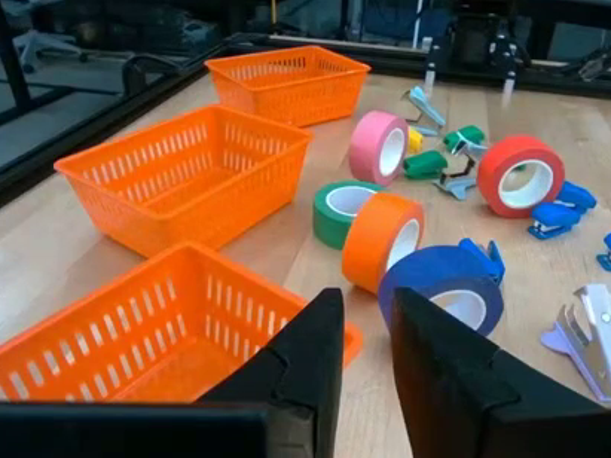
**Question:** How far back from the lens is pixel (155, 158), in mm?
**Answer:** Relative to the camera, pixel (155, 158) sits at a depth of 385mm.

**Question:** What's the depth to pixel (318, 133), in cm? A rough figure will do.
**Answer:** Along the camera's viewing axis, pixel (318, 133) is 52cm out.

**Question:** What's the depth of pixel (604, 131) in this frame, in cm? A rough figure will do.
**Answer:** Measured from the camera, pixel (604, 131) is 54cm away.

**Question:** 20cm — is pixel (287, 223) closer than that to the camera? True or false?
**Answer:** False.

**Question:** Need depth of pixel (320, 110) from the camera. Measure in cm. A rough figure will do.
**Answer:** In camera coordinates, pixel (320, 110) has a depth of 54cm.

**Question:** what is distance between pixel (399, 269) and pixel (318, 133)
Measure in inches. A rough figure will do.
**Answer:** In the real scene, pixel (399, 269) and pixel (318, 133) are separated by 12in, point to point.

